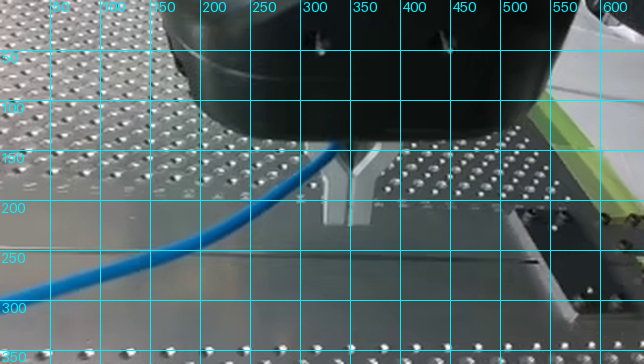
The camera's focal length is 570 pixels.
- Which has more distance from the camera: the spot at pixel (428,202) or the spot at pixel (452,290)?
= spot at pixel (428,202)
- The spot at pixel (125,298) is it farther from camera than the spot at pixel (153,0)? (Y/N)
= N
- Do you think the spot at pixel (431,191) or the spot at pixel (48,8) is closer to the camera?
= spot at pixel (431,191)
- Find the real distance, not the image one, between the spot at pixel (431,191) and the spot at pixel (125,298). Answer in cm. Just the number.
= 24.7
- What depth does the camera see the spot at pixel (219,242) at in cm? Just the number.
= 36.5
